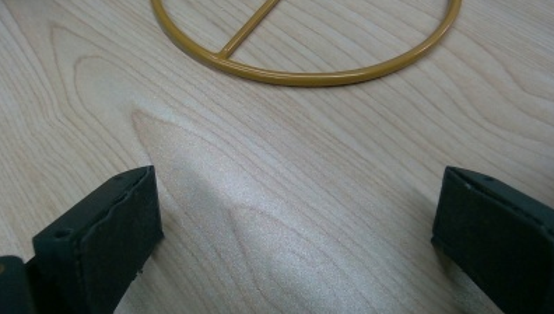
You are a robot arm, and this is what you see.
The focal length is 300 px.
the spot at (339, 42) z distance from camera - 14 cm
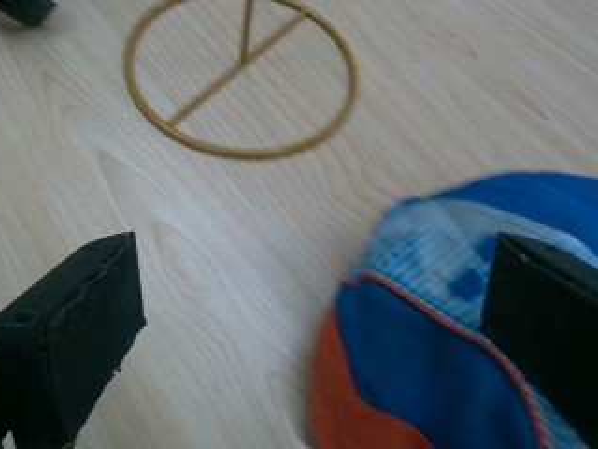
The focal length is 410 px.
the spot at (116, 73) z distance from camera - 25 cm
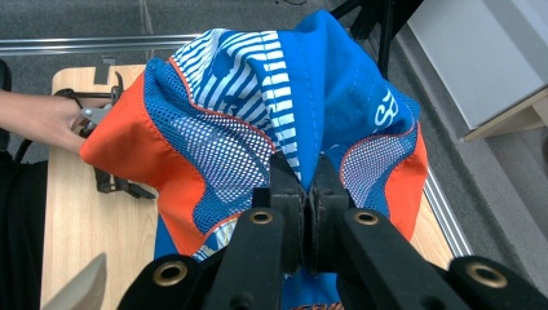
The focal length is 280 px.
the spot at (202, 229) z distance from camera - 11 cm
